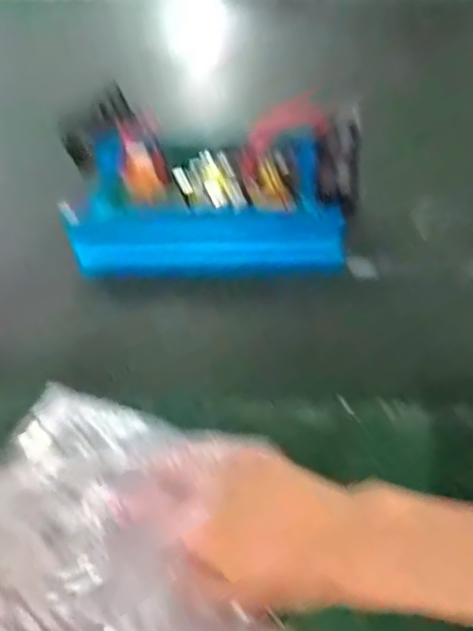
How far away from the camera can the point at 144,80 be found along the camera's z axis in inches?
51.33

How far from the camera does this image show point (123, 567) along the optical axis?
0.380 metres

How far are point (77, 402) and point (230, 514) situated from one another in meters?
0.175

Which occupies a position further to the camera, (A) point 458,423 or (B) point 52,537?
(A) point 458,423

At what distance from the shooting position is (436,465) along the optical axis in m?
0.434

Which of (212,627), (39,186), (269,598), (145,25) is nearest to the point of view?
(269,598)

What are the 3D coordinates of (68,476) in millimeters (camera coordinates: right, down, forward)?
(-112, 108, 406)

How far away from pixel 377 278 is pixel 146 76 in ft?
3.134

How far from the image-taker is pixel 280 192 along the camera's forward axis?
1.873 ft

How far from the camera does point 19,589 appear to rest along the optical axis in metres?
0.371

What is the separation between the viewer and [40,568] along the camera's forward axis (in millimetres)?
375

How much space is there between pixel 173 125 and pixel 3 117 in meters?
0.397

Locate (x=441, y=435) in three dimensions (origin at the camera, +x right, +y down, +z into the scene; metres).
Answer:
(0.156, 0.091, 0.433)

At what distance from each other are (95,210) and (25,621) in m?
0.388

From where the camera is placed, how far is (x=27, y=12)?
3.970 feet

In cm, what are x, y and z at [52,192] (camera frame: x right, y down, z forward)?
(-45.6, -30.8, 145.7)

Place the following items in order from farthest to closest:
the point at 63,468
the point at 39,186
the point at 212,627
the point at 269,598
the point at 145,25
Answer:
1. the point at 39,186
2. the point at 145,25
3. the point at 63,468
4. the point at 212,627
5. the point at 269,598

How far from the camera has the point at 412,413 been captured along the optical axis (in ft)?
1.457

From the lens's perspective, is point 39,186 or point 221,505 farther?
point 39,186

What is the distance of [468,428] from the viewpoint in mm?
438

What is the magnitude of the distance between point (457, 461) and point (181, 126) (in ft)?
3.746

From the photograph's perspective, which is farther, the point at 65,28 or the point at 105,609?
the point at 65,28

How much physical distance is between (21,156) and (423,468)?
4.220 ft
